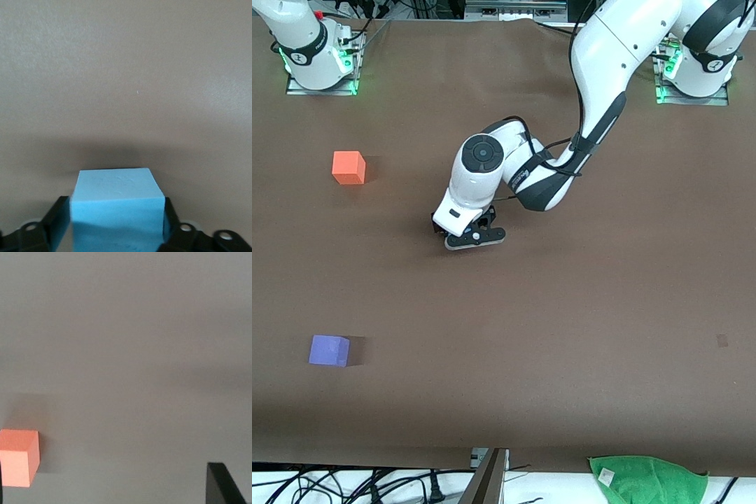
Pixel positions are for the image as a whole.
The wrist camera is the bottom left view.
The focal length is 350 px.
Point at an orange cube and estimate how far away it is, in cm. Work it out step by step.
Location: (13, 456)
Edge pixels: (12, 486), (15, 429)
Apparent size = √((15 − 12)² + (486 − 429)²) = 57 px
Real size ≈ 8.5 cm
Depth = focal length × real size / apparent size = 350 × 8.5 / 57 = 52.2 cm
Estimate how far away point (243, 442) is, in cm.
57.0
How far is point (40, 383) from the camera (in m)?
0.540
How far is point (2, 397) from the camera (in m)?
0.547
